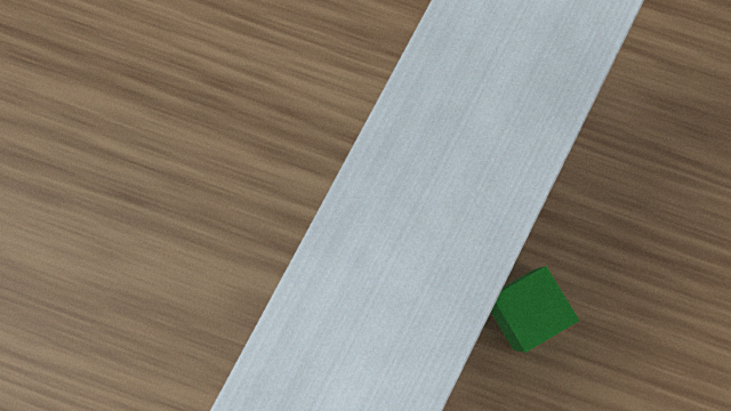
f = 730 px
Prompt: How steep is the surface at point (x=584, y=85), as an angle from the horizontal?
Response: 0°

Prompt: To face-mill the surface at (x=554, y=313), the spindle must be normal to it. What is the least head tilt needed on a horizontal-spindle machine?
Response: 90°

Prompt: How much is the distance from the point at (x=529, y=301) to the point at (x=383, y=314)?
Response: 0.13 m

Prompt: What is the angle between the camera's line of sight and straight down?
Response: 9°

